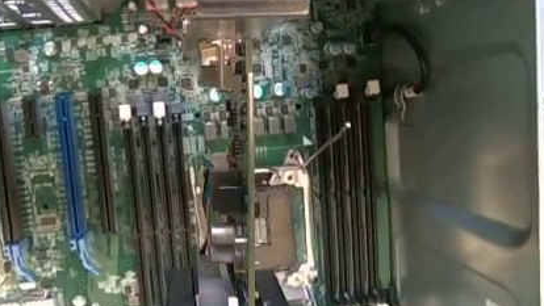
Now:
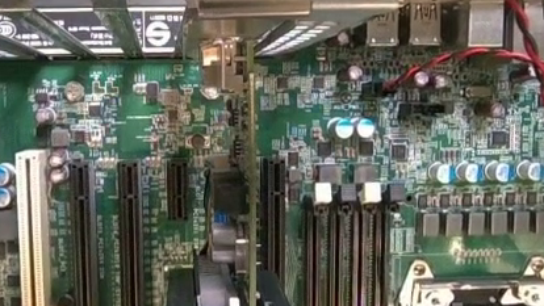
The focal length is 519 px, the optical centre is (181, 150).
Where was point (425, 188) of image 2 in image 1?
[207, 107]
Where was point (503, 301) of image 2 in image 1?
[271, 182]
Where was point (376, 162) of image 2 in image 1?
[171, 91]
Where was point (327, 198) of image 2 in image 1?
[128, 115]
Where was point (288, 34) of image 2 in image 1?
[49, 4]
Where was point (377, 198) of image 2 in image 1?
[162, 113]
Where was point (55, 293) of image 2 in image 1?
out of view
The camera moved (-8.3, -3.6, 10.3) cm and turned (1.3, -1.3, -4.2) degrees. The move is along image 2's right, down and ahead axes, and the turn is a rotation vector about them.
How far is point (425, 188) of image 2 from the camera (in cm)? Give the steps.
Same point in image 1: (207, 107)
Lens distortion: small
Without the rotation = (207, 107) rotated by (-1.3, 1.3, 4.2) degrees = (221, 121)
Parallax in x = 221 - 425 = -204 px
Pixels from centre = 221 - 181 = 40 px
Depth = (focal length × move right - pixels from centre × move ahead) / parallax = (519 × (-8.3) - 40 × 10.3) / (-204) = (-4307.7 - 412) / (-204) = -4719.7 / (-204) = 23.1 cm
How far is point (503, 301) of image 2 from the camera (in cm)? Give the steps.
Same point in image 1: (271, 182)
Lens distortion: small
Without the rotation = (271, 182) rotated by (-1.3, 1.3, 4.2) degrees = (280, 201)
Parallax in x = 280 - 503 = -223 px
Pixels from centre = 280 - 181 = 99 px
Depth = (focal length × move right - pixels from centre × move ahead) / parallax = (519 × (-8.3) - 99 × 10.3) / (-223) = (-4307.7 - 1019.7) / (-223) = -5327.4 / (-223) = 23.9 cm
